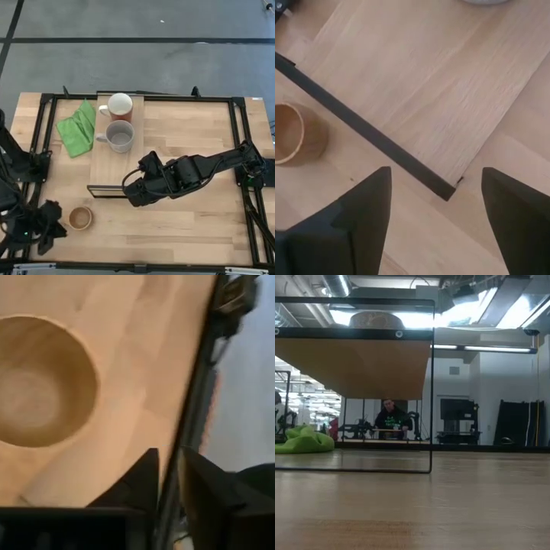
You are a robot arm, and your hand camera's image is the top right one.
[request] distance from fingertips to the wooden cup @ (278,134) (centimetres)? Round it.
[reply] 36
